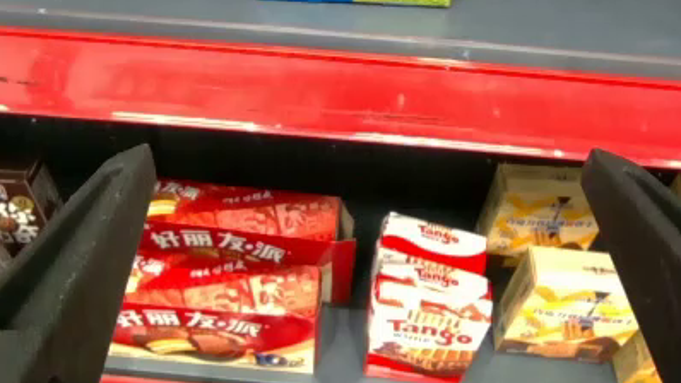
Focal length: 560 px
distance camera pixel (397, 353)
52.6cm
Tell me which of pixel (195, 141) and pixel (64, 103) sits nearer to the lens.
pixel (64, 103)
Pixel (127, 337) closer than pixel (666, 93)? (yes/no)
no
